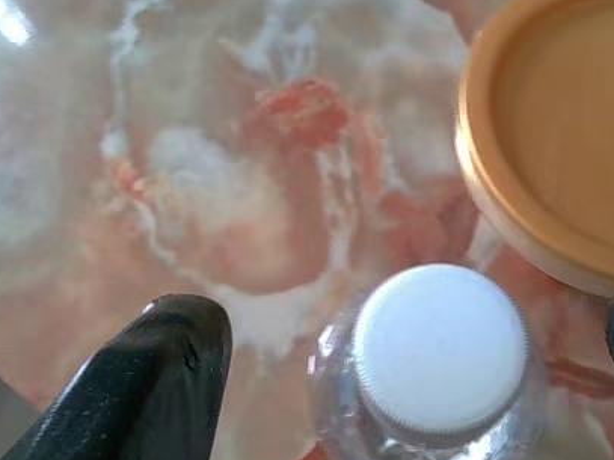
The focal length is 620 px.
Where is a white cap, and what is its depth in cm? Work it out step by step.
Position in the image: (441, 347)
Edges: (352, 349), (527, 349)
Apparent span = 527 − 352 = 175 px
True span ≈ 2.8 cm
Distance from the camera = focal length × true span / apparent span = 620 × 2.8 / 175 = 9.9 cm
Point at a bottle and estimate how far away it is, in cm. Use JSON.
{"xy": [427, 380], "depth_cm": 9.8}
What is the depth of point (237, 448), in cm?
22.2
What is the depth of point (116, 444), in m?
0.06
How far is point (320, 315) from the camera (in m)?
0.24
